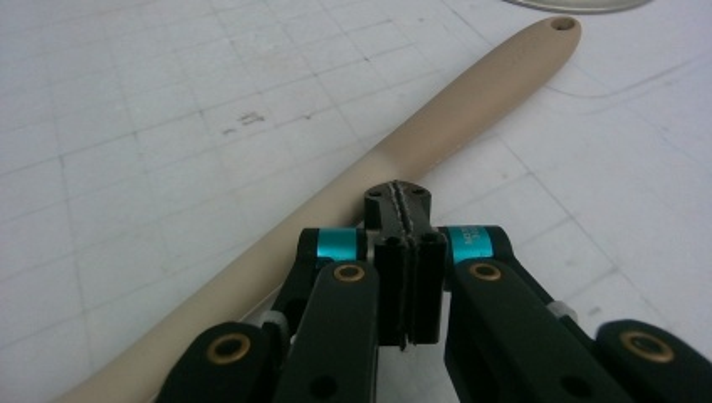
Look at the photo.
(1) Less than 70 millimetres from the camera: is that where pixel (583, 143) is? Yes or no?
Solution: No.
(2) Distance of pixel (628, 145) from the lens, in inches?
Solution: That's 5 inches.
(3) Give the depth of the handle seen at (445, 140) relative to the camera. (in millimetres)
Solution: 113 millimetres, roughly.
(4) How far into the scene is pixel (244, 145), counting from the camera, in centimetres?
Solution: Estimated at 13 centimetres.
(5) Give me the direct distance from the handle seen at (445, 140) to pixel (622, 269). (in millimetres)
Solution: ~66 millimetres
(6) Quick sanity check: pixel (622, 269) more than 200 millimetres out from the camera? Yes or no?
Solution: No.
